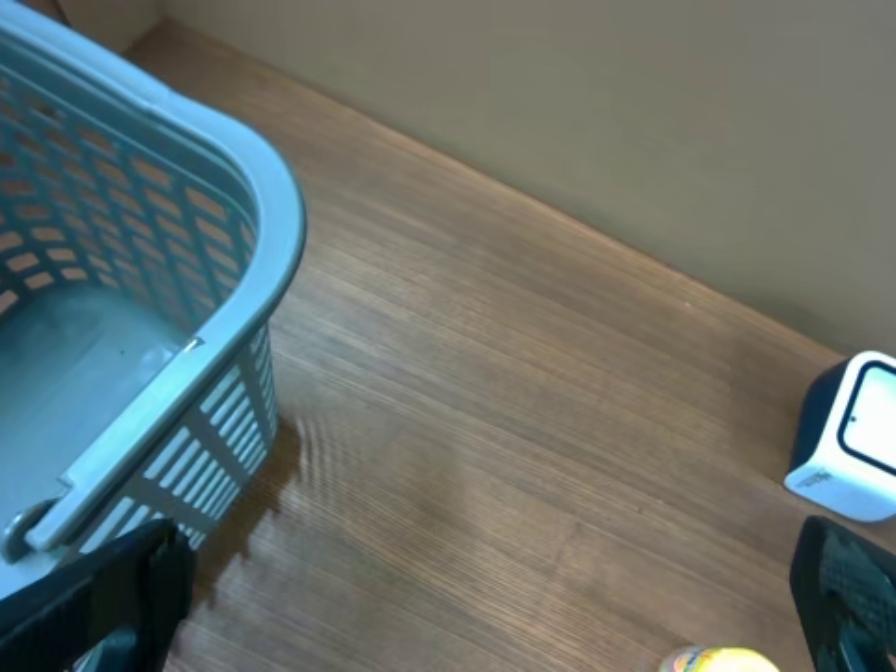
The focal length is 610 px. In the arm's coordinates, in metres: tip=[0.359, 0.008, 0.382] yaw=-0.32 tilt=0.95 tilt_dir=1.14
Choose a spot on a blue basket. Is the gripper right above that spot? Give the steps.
Blue basket: at (251, 208)
Going straight down, the gripper lands at: (403, 630)
Offset right in the image ≈ -0.090 m
Offset up in the image ≈ 0.163 m
Image right, in the arm's axes = (cos(yaw), sin(yaw)) = (cos(-0.32), sin(-0.32)) = (0.949, -0.315)
Image up, in the arm's axes = (-sin(yaw), cos(yaw)) = (0.315, 0.949)
Move = offset right · image right + offset up · image up = -0.090 · (0.949, -0.315) + 0.163 · (0.315, 0.949) = (-0.034, 0.183) m
New position = tip + move = (0.359, 0.008) + (-0.034, 0.183) = (0.325, 0.191) m
Distance to move = √((-0.034)² + 0.183²) = 0.186 m
Lined up (within 0.02 m)? 0.186 ≥ 0.02, so no
